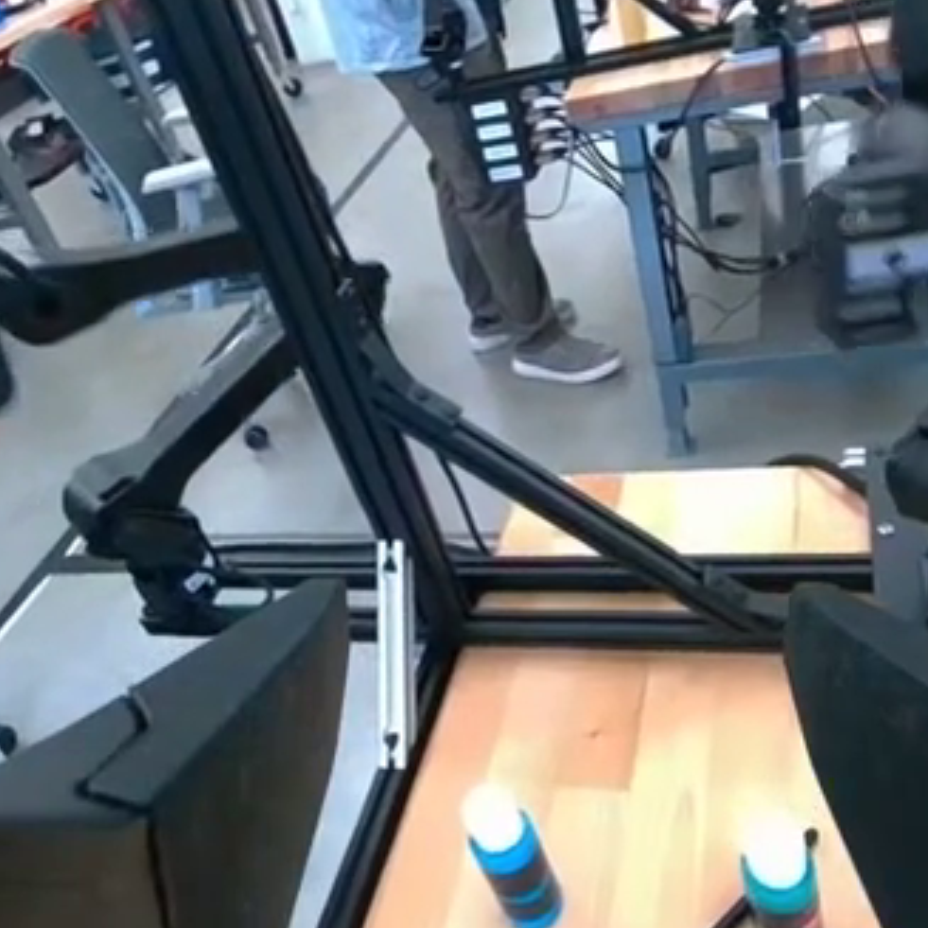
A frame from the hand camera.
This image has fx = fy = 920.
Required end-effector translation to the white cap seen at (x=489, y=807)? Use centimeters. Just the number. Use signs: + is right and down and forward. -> (-1, +27, +28)
